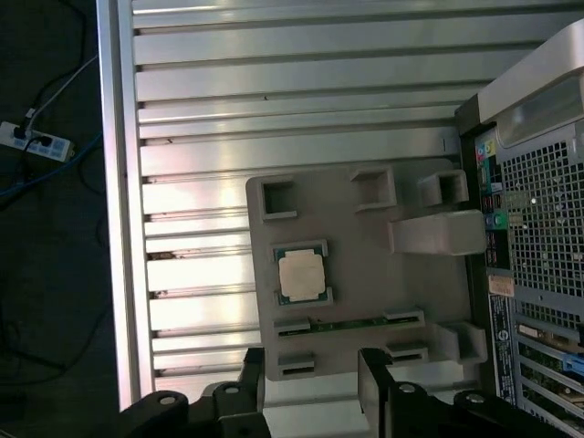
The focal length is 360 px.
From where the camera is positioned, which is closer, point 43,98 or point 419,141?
point 419,141

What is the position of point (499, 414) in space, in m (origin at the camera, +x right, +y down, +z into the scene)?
(0.061, 0.056, 0.105)

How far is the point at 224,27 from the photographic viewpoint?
38.0 cm

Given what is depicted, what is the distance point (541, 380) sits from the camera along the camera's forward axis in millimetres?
318

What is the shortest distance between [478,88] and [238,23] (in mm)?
266

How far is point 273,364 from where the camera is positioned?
35.6cm

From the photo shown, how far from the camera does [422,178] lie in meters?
0.368

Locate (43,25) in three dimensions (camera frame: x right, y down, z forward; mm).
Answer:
(-824, -665, 1192)

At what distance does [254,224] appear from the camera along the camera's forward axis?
1.200ft

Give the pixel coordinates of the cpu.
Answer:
(300,275)

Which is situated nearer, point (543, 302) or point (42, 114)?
point (543, 302)

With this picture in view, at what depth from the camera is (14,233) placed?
3.761 feet

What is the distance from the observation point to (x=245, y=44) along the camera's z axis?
0.380 meters

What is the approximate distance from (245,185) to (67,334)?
1.092 m

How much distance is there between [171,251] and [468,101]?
0.328 meters

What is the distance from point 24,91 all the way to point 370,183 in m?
1.315

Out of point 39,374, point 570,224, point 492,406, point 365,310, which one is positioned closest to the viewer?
point 492,406

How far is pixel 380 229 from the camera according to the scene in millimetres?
369

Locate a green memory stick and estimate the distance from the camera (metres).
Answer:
(351, 324), 0.358 metres

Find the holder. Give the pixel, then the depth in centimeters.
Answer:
(364, 265), 36.7 centimeters
